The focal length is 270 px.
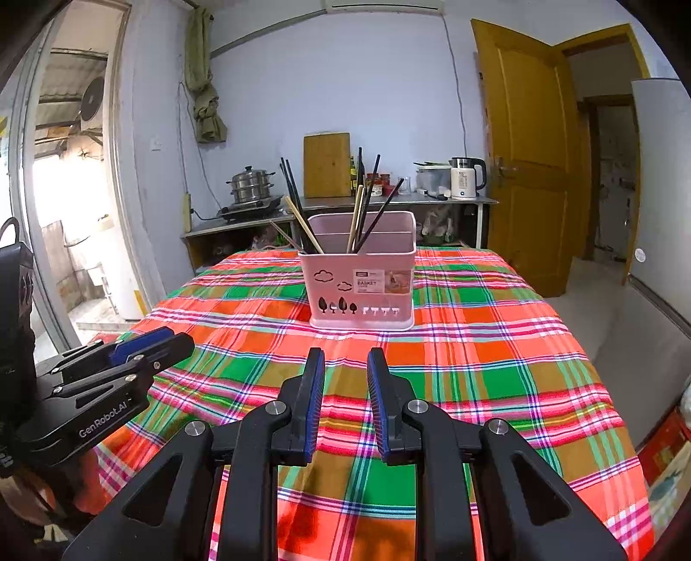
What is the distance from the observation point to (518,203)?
1.327 meters

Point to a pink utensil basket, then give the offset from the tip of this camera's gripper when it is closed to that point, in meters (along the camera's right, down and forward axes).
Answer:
[360,284], offset (0.021, -0.043, 0.203)

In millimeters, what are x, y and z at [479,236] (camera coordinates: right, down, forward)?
(782, -308, 1367)

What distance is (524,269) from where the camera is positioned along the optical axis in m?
1.515

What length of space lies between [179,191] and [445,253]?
59.00 inches

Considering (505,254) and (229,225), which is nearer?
(229,225)

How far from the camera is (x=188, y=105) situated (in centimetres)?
121.8

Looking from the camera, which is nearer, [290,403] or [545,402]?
[290,403]

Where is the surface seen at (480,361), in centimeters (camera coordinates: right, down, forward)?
(15.6, 8.2, 26.8)

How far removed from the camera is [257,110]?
4.858 ft

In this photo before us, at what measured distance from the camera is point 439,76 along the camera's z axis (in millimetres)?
1301

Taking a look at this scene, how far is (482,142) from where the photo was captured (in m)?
1.488

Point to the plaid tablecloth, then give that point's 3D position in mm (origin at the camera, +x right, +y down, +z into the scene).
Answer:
(475, 353), at (155, 75, 280)

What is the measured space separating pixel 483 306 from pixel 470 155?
5.475 feet

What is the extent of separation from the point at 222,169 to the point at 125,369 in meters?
1.966

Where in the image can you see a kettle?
(464, 184)

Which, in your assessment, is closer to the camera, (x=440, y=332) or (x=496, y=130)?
(x=440, y=332)

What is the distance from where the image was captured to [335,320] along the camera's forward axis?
1.203 ft

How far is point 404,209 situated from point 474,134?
797 millimetres

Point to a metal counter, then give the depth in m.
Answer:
(406,200), 1.348 m

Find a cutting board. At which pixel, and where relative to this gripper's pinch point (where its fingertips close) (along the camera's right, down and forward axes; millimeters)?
(326, 164), offset (-110, -858, 1474)

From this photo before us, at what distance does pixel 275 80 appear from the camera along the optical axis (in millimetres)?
1380
